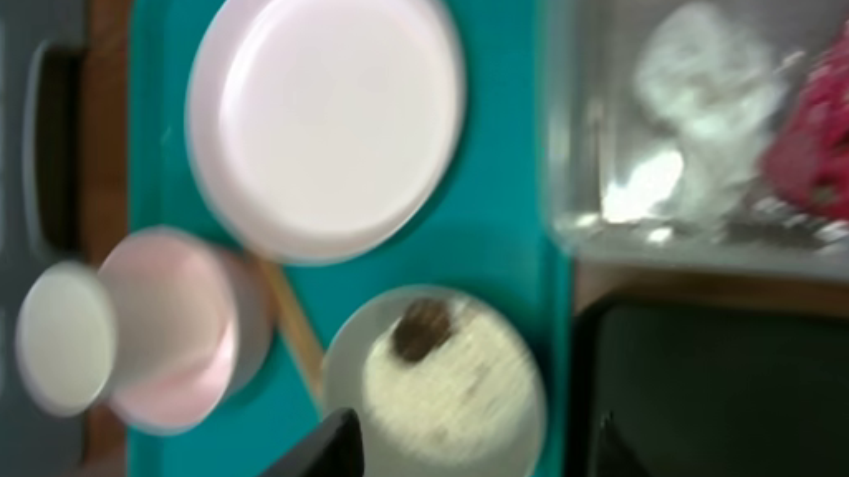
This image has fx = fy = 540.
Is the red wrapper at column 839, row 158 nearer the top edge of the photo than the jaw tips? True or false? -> True.
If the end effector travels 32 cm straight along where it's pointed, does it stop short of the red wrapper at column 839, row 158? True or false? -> false
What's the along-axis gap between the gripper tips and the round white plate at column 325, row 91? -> In the pointing direction, the distance still to close between the jaws and the round white plate at column 325, row 91 is 27.1 cm.
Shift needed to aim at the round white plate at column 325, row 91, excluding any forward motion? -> Aligning the claw with the round white plate at column 325, row 91 in the gripper frame takes 9.7 cm to the left and 1.7 cm up.
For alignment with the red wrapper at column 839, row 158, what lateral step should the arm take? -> The arm's lateral step to align the jaws with the red wrapper at column 839, row 158 is 14.9 cm to the right.
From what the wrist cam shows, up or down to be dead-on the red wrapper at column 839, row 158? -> As shown by the wrist cam, the gripper reaches the red wrapper at column 839, row 158 in aim by moving up.
